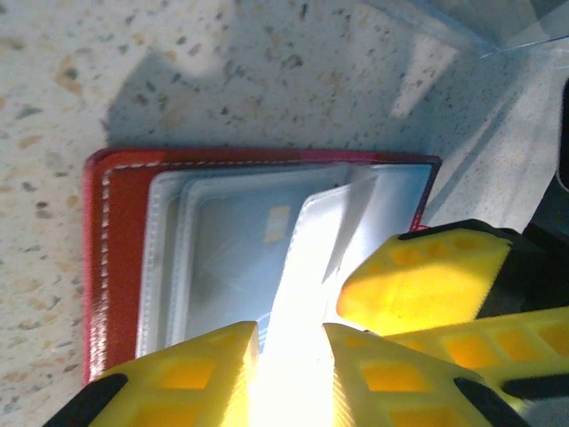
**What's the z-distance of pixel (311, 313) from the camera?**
144 mm or so.

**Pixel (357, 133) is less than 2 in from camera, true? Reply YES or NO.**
NO.

